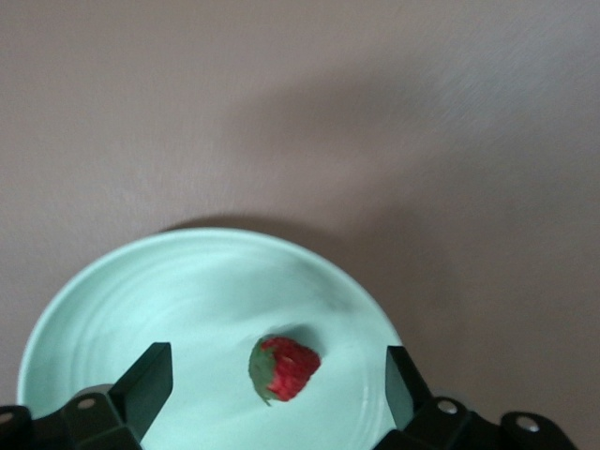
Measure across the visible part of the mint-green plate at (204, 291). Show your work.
Physical span ≈ 18.0 cm
Edges: (29, 339), (398, 339)
Apparent span = 398 - 29 = 369 px
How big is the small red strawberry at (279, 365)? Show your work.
Physical span ≈ 3.1 cm
Edges: (259, 394), (296, 342)
Apparent span = √((296 - 259)² + (394 - 342)²) = 64 px
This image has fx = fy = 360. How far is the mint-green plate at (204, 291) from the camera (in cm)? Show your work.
Distance = focal length × physical span / apparent span = 360 × 18.0 / 369 = 17.6 cm
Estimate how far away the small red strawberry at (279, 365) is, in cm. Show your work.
Distance = focal length × physical span / apparent span = 360 × 3.1 / 64 = 17.4 cm
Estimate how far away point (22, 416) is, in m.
0.097
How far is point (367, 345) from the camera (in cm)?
19.1
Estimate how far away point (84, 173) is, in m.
0.186
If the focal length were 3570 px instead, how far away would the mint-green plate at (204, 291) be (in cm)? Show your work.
Distance = focal length × physical span / apparent span = 3570 × 18.0 / 369 = 174.1 cm
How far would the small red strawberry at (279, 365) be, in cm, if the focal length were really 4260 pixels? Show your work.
Distance = focal length × physical span / apparent span = 4260 × 3.1 / 64 = 206.3 cm
